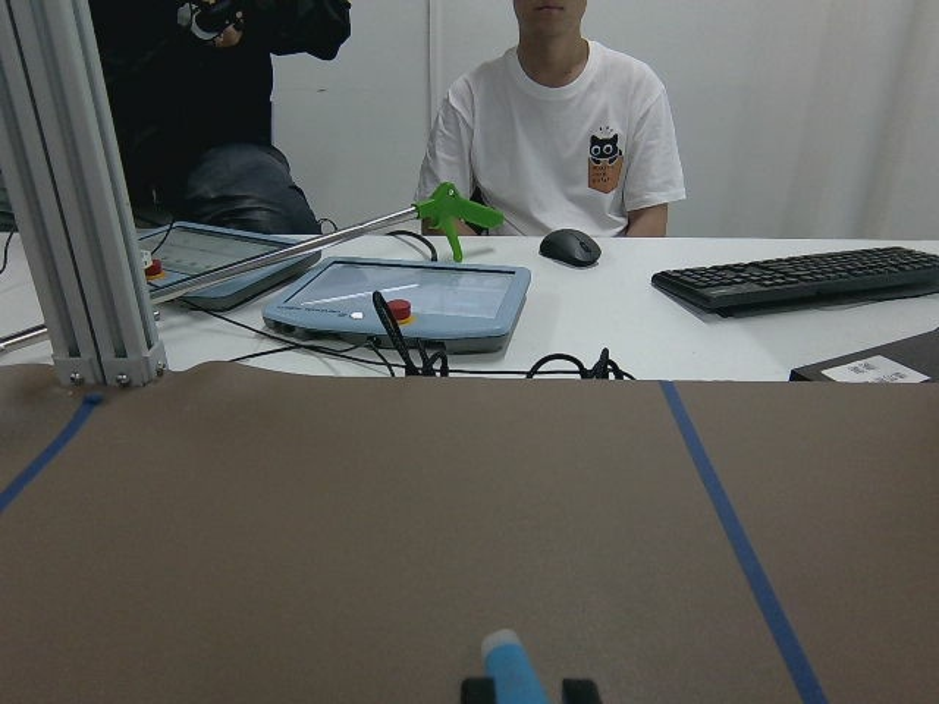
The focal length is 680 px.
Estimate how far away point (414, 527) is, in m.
0.360
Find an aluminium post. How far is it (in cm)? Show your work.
Location: (72, 191)
Opposite edges: (13, 206), (124, 181)
Size in the image = √((124 - 13)² + (206 - 181)²) = 114 px
True size ≈ 6.8 cm
Depth = focal length · true size / size in the image = 680 · 6.8 / 114 = 40.6 cm
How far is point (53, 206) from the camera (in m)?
0.421
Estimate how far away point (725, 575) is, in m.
0.331
